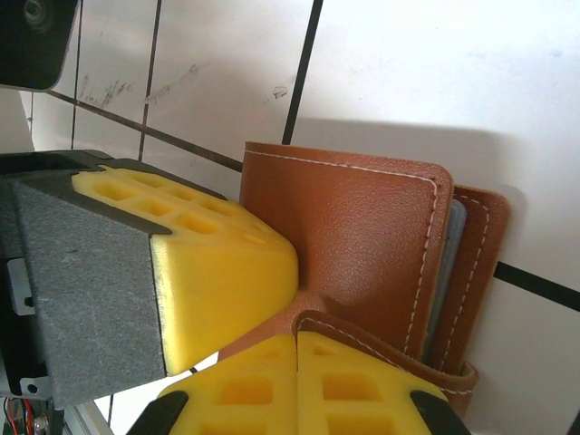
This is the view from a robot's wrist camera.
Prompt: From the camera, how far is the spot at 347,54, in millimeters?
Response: 107 mm

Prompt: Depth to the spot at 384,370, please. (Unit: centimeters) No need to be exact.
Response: 7 cm

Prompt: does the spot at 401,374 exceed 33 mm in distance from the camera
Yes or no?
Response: yes

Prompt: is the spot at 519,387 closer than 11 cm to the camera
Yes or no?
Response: yes

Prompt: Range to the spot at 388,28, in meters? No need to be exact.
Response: 0.10 m

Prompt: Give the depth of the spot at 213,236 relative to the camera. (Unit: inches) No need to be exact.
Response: 3 in

